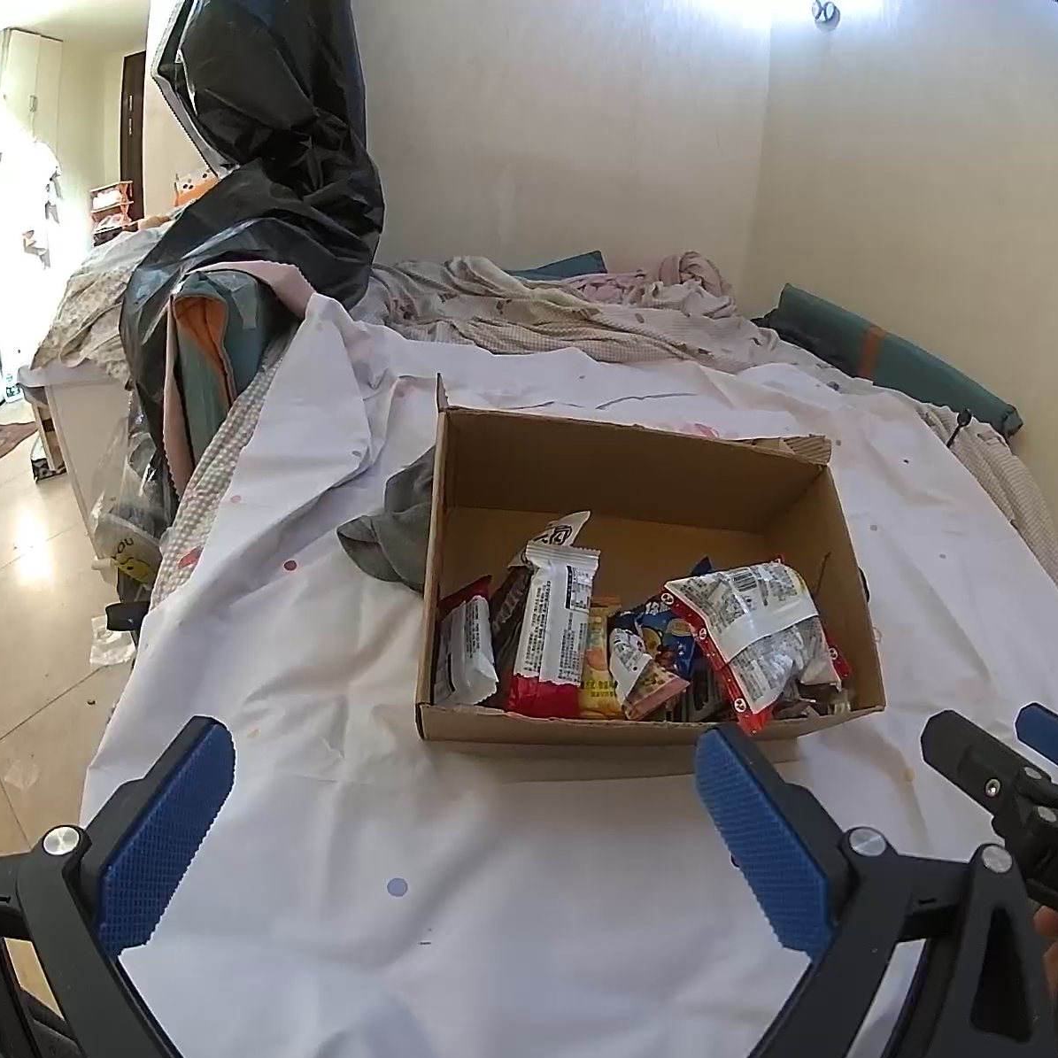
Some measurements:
End to end, the red-and-white bar seen at (553, 634) spans about 9.8 cm.
The width across the red-and-white bar seen at (553, 634) works out to 3.7 cm.
